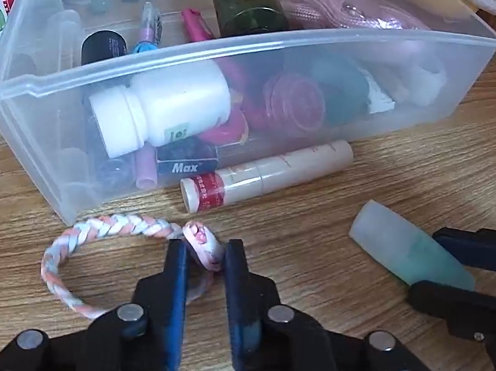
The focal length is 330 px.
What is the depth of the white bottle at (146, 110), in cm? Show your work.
Actual span ≈ 4.1 cm
Endpoints: (98, 127), (227, 84)
Apparent span = sqrt((227 - 98)^2 + (127 - 84)^2) = 136 px
Distance = focal length * actual span / apparent span = 330 * 4.1 / 136 = 9.9 cm
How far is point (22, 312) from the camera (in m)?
0.11
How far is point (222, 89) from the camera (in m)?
0.10
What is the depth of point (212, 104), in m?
0.10
